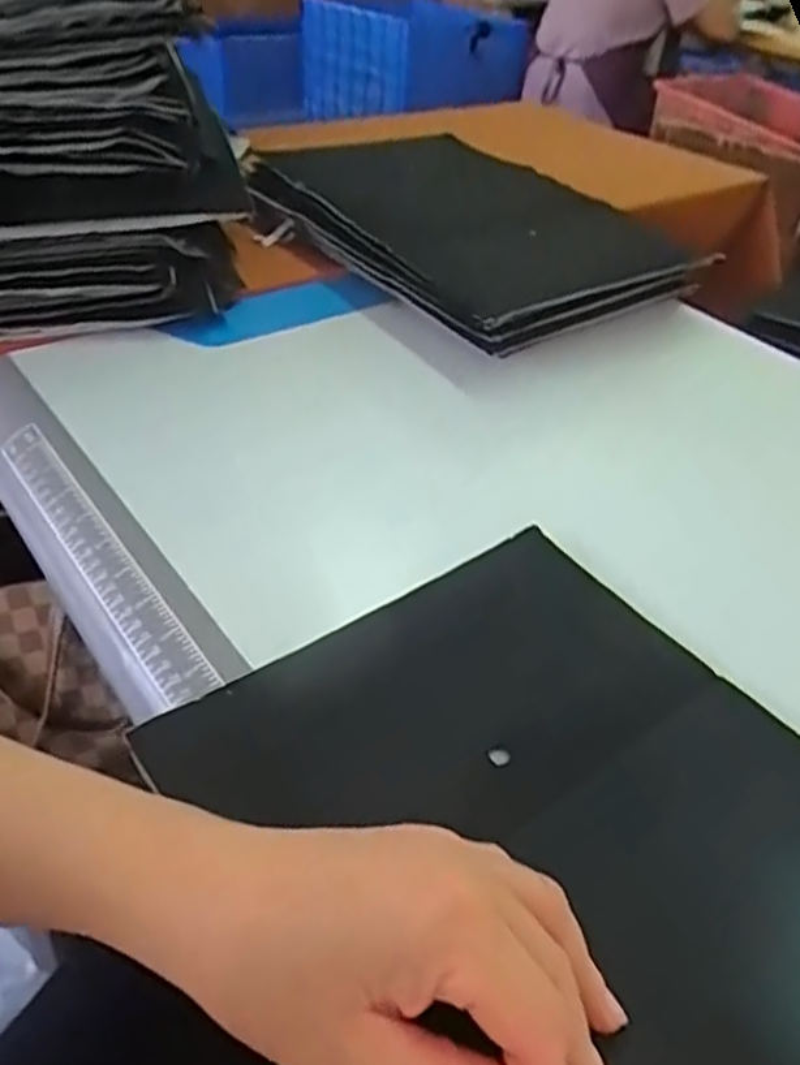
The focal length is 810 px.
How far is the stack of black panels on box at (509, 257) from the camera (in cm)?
68.8
